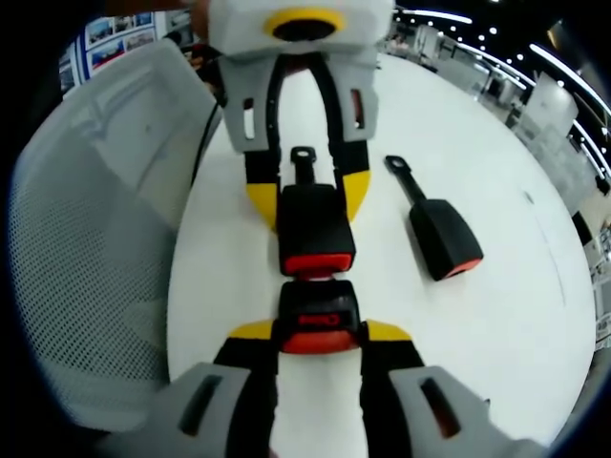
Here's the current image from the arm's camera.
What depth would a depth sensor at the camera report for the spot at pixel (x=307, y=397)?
10.1 cm
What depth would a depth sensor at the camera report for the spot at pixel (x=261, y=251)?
15.5 cm
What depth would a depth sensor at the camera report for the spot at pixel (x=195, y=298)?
13.1 cm
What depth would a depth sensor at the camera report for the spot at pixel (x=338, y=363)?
11.5 cm
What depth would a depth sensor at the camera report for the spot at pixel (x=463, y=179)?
22.5 cm
